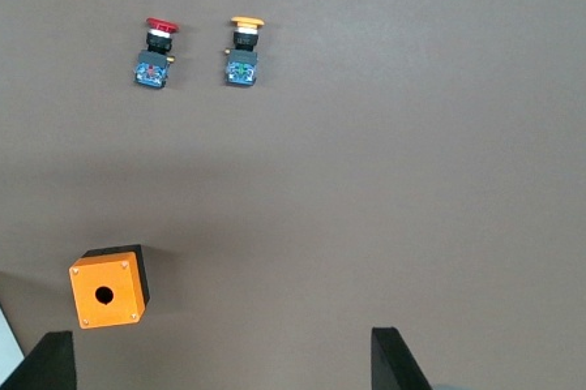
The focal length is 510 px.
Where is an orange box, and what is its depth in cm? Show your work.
Pixel: (110, 283)
Edge pixels: (103, 249), (116, 324)
Size in the image = sqrt((116 - 103)**2 + (324 - 249)**2) = 76 px
Real size ~ 9.1 cm
Depth = focal length * real size / size in the image = 510 * 9.1 / 76 = 61.1 cm
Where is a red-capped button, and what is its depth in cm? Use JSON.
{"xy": [155, 22], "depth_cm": 58.4}
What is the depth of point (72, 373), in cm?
15.1
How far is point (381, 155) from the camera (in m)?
0.63
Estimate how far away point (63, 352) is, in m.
0.14
